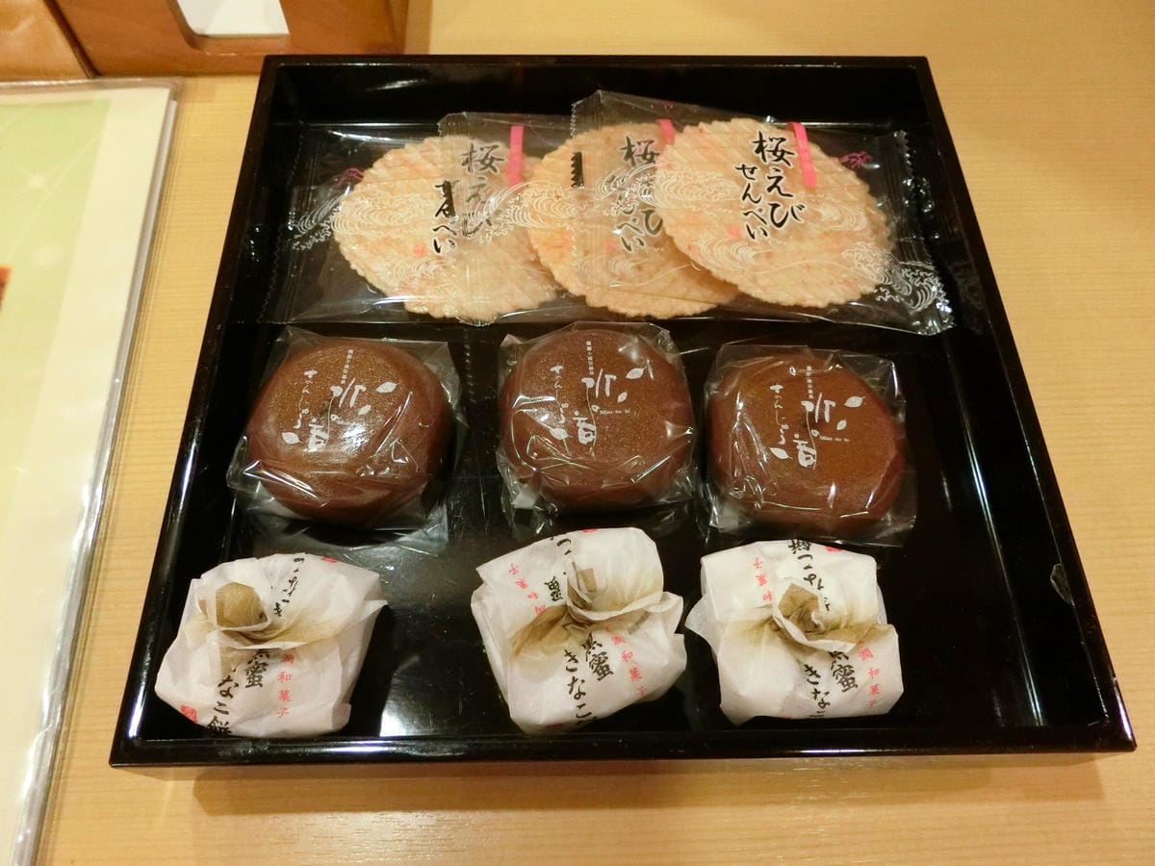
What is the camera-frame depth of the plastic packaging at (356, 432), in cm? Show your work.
Edge pixels: (237, 447), (453, 446)
True size across the view ≈ 6.8 cm
Size in the image = √((453 − 237)² + (447 − 446)²) = 216 px
Focal length ≈ 830 px
Depth = focal length × true size / size in the image = 830 × 6.8 / 216 = 26.1 cm
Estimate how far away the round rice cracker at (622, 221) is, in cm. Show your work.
Edge pixels: (577, 132), (666, 318)
True size across the view ≈ 7.6 cm
Size in the image = √((666 − 577)² + (318 − 132)²) = 206 px
Depth = focal length × true size / size in the image = 830 × 7.6 / 206 = 30.6 cm
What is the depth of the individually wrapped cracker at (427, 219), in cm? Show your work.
Edge pixels: (277, 305), (579, 305)
True size across the view ≈ 11.3 cm
Size in the image = 579 − 277 = 302 px
Depth = focal length × true size / size in the image = 830 × 11.3 / 302 = 31.1 cm
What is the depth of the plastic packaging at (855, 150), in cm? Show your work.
Edge pixels: (574, 106), (952, 323)
True size across the view ≈ 16.0 cm
Size in the image = √((952 − 574)² + (323 − 106)²) = 436 px
Depth = focal length × true size / size in the image = 830 × 16.0 / 436 = 30.5 cm
